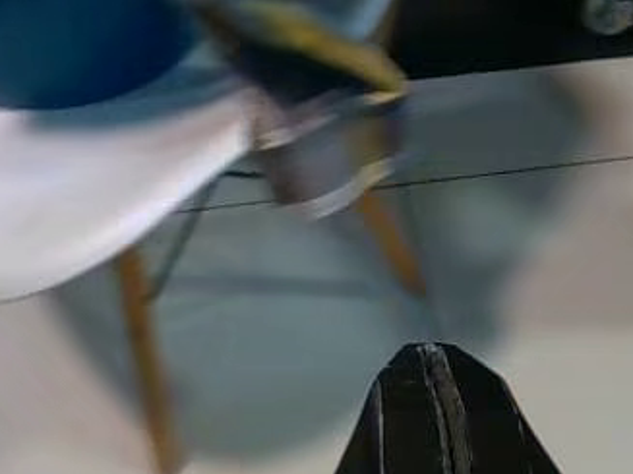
Along the viewing axis, the surface at (x=268, y=426) lies beyond the surface at (x=374, y=16) by 36.0cm.
The 3D distance between the surface at (x=270, y=124) and the surface at (x=268, y=426) comes to 46.5cm.
The surface at (x=331, y=325) appears at a camera distance of 96.8cm.
The direct distance between the surface at (x=244, y=401) and the surface at (x=331, y=325) works out to 14.1cm.
From the surface at (x=171, y=190) to the surface at (x=374, y=16) it is 18.0cm.
